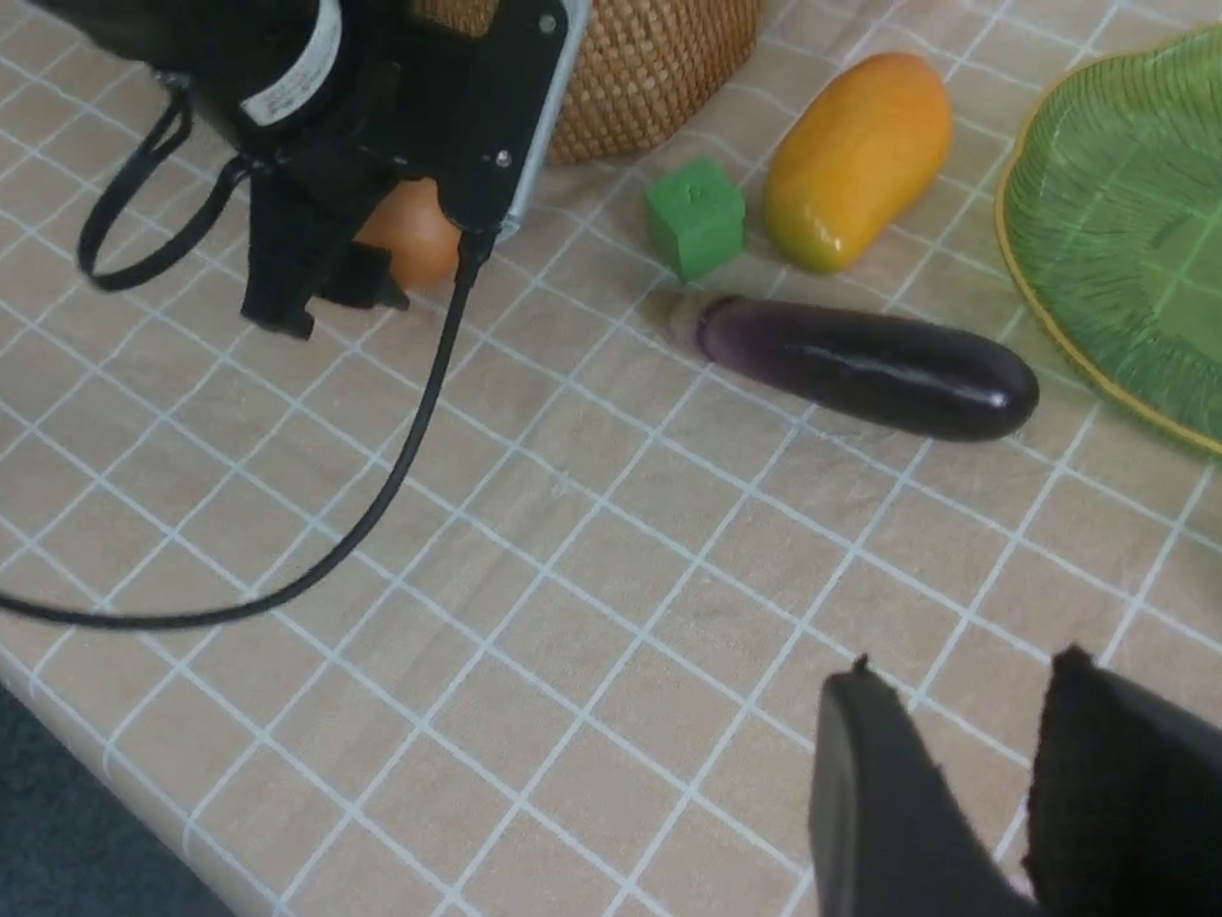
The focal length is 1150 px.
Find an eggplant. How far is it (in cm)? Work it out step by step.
Position in the image: (912, 373)
Edges: (668, 322), (1036, 404)
Span in pixels = sqrt((1036 - 668)^2 + (404 - 322)^2) = 377 px
Physical span ≈ 15.7 cm
Distance = focal length * physical span / span in pixels = 1150 * 15.7 / 377 = 47.9 cm
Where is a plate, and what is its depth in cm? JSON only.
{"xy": [1148, 205], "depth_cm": 54.0}
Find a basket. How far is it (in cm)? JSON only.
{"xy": [662, 46], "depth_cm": 54.1}
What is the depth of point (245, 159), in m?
0.387
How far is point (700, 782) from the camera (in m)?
0.422
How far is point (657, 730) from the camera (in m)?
0.434
